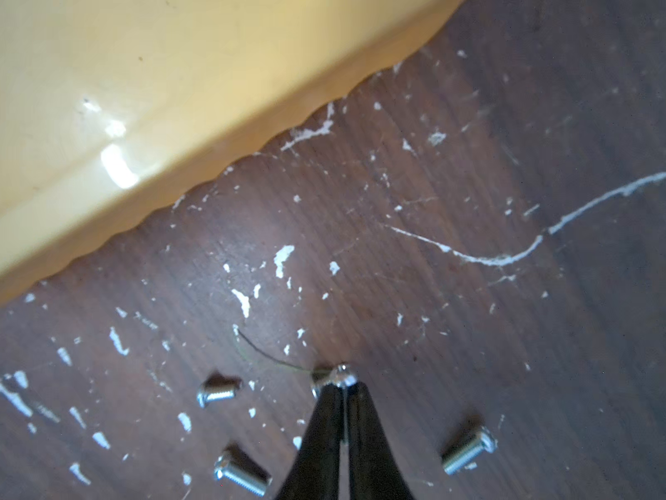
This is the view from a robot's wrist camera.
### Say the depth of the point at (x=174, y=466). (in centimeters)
12.5 centimeters

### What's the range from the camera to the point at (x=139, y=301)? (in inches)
4.3 inches

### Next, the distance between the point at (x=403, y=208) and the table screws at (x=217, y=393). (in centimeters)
9.7 centimeters

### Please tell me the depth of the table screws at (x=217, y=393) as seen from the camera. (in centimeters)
11.1 centimeters

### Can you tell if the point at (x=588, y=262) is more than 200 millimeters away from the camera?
no

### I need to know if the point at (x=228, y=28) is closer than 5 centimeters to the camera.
no

